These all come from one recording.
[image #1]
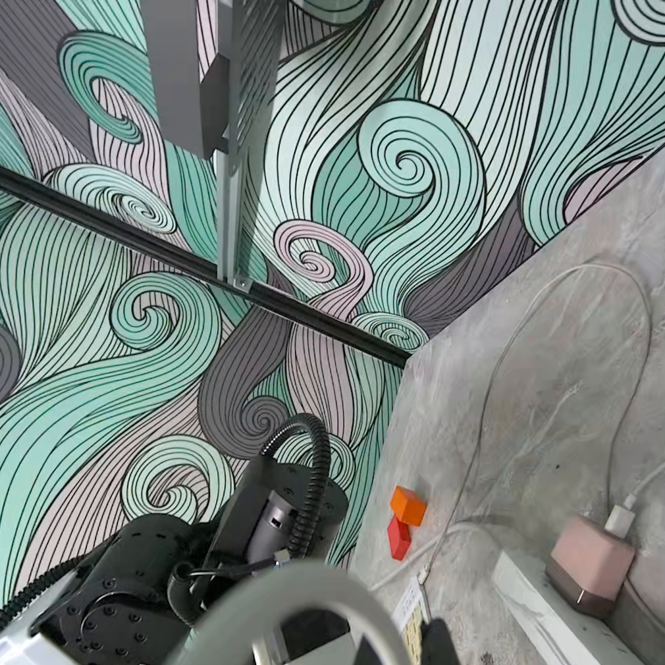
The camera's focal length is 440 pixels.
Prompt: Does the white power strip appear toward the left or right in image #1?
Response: right

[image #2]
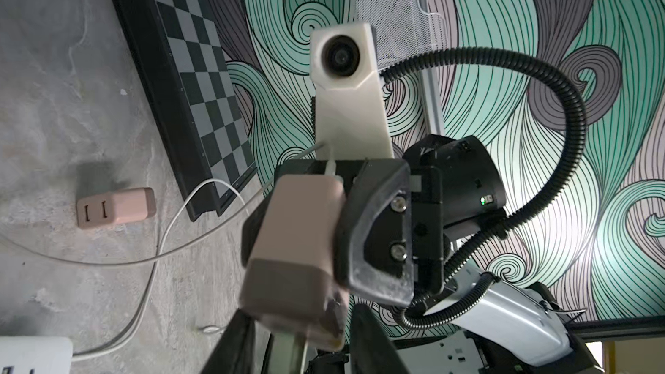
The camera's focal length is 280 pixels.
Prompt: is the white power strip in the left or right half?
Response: left

